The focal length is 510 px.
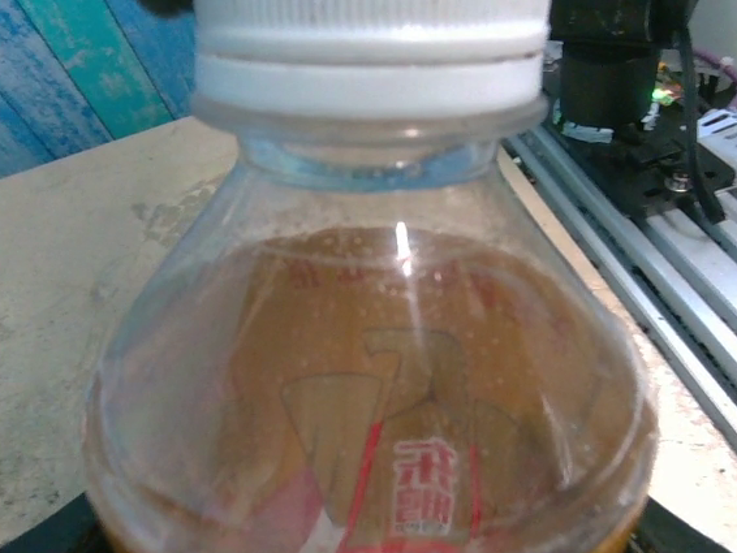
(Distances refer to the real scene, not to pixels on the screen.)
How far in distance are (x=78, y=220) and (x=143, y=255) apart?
114mm

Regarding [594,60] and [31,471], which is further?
[594,60]

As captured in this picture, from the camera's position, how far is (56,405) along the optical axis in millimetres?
322

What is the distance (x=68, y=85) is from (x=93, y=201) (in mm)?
186

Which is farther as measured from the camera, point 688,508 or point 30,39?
point 30,39

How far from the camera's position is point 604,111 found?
34.5 centimetres

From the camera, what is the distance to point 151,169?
0.499 metres

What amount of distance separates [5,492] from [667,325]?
1.250 feet

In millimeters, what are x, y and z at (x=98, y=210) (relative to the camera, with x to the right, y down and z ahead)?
(-256, -63, 472)

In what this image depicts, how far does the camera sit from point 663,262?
29.6 cm

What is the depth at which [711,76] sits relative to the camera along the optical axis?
0.391m

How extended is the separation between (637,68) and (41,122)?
62.9 cm

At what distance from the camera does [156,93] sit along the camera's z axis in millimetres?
597

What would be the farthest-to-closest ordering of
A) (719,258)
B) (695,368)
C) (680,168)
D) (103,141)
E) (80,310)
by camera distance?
(103,141)
(80,310)
(680,168)
(719,258)
(695,368)

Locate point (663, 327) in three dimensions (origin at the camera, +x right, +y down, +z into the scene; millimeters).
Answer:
(157, 27, 272)

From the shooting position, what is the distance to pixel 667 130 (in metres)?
0.354

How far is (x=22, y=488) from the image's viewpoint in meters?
0.286
